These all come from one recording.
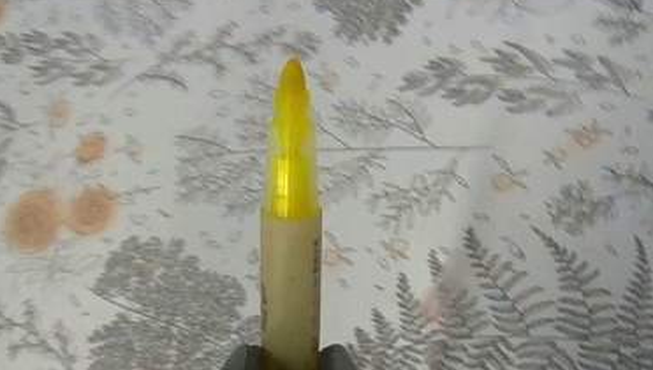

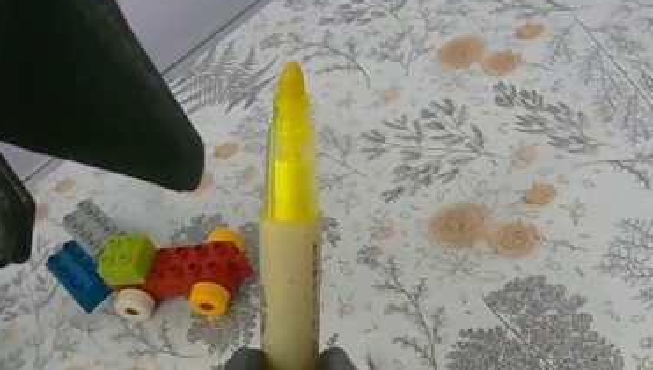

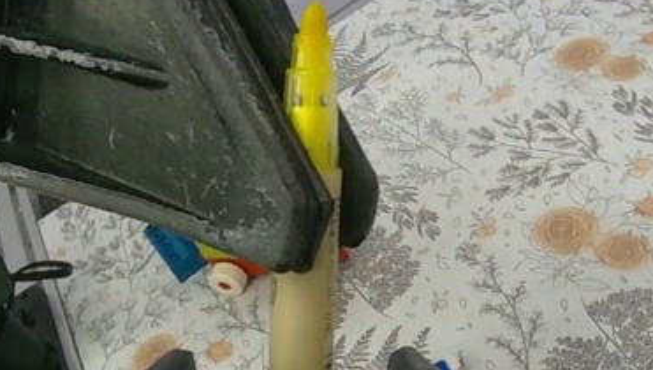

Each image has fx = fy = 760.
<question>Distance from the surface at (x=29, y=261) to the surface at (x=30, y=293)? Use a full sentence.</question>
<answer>Between the surface at (x=30, y=293) and the surface at (x=29, y=261), the distance is 5.5 cm.</answer>
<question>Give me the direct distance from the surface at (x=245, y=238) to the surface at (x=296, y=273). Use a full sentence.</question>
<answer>Going straight from the surface at (x=245, y=238) to the surface at (x=296, y=273) covers 1.0 cm.</answer>
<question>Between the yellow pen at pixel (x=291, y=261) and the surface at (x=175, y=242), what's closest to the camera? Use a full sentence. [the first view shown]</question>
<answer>Weighing the yellow pen at pixel (x=291, y=261) against the surface at (x=175, y=242) for camera distance, the nearer is the yellow pen at pixel (x=291, y=261).</answer>
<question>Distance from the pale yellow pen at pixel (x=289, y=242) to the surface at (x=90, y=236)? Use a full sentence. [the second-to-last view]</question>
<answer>The surface at (x=90, y=236) and the pale yellow pen at pixel (x=289, y=242) sit about 48.7 cm from each other.</answer>
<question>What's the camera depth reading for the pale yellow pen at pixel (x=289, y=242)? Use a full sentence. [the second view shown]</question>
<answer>Along the camera's viewing axis, the pale yellow pen at pixel (x=289, y=242) is 12.8 cm out.</answer>
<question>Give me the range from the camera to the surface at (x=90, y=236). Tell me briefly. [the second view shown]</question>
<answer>The depth at the surface at (x=90, y=236) is 58.1 cm.</answer>
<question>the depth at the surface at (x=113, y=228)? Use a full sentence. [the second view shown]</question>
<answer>By my estimate, the surface at (x=113, y=228) is 57.2 cm from the camera.</answer>
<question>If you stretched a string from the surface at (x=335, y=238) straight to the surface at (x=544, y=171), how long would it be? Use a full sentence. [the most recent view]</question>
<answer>The surface at (x=544, y=171) lies at a distance from the surface at (x=335, y=238) of about 44.8 cm.</answer>
